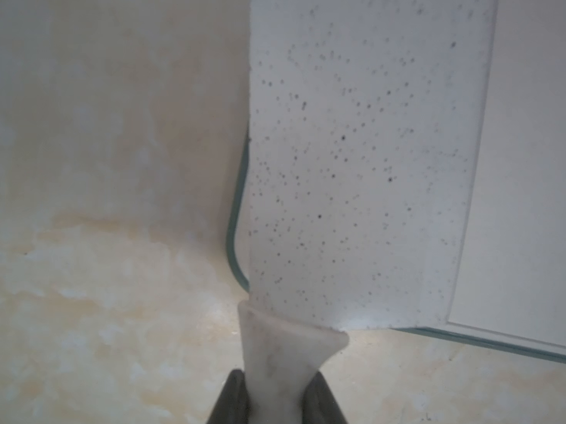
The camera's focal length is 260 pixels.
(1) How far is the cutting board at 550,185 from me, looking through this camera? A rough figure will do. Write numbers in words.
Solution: One hundred eighty-three millimetres.
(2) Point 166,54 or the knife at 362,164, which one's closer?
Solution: The knife at 362,164.
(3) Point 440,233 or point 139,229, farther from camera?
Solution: Point 139,229.
